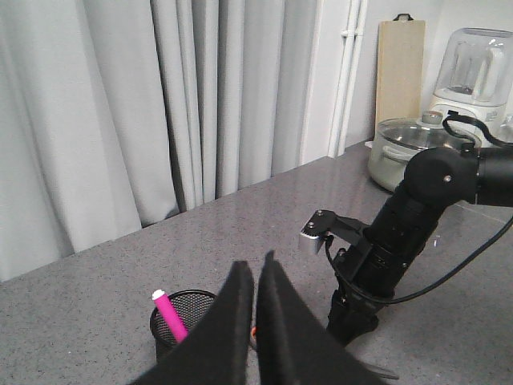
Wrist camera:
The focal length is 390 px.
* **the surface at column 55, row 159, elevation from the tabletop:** 17.4cm
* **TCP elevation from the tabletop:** 35.8cm
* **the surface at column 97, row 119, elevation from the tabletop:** 23.3cm
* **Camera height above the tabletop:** 43.9cm
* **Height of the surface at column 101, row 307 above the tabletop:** 0.0cm
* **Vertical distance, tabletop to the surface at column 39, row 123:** 23.1cm
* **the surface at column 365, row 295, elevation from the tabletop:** 14.8cm
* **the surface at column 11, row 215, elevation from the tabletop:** 10.8cm
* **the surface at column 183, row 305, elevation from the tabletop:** 8.2cm
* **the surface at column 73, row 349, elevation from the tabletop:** 0.0cm
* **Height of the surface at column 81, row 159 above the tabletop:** 17.0cm
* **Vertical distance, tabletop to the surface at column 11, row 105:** 26.4cm
